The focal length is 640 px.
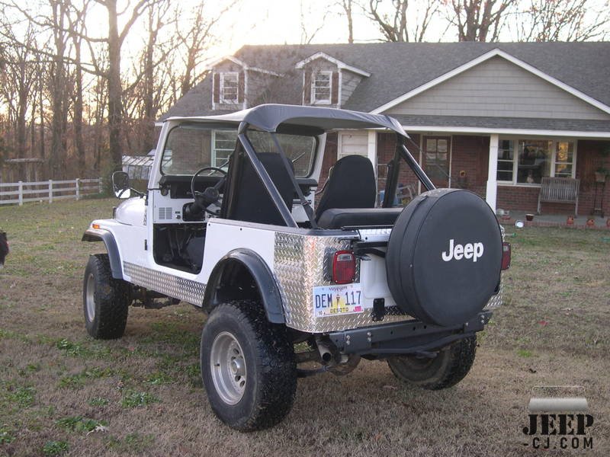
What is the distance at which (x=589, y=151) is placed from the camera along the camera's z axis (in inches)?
758

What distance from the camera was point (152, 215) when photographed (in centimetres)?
545

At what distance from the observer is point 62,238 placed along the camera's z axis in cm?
1357

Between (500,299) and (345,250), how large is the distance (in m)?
1.43

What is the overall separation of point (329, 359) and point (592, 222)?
14.8 meters

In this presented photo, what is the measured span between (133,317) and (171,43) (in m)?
21.3

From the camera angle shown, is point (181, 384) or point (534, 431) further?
point (181, 384)

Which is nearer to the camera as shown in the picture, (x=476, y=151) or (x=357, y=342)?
(x=357, y=342)

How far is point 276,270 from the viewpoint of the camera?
389 centimetres

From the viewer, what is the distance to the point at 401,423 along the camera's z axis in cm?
429

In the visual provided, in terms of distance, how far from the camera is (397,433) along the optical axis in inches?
162

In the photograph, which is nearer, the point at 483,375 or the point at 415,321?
the point at 415,321

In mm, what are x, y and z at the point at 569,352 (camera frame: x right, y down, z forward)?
(2479, 1163, 6020)

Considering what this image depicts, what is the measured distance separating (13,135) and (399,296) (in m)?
37.2

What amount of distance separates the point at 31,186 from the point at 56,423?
92.2 ft

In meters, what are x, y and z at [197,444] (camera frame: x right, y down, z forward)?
(-0.65, 1.32, 3.90)

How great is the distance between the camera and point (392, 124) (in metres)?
4.89

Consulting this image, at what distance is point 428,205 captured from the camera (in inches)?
147

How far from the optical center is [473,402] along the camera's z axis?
4.70 metres

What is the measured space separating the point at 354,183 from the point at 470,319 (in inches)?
54.8

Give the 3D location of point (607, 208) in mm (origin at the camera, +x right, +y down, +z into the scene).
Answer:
(8961, -599, 19016)

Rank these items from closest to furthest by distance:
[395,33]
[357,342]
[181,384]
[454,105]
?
[357,342], [181,384], [454,105], [395,33]

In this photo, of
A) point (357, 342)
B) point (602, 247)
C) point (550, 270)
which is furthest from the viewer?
point (602, 247)
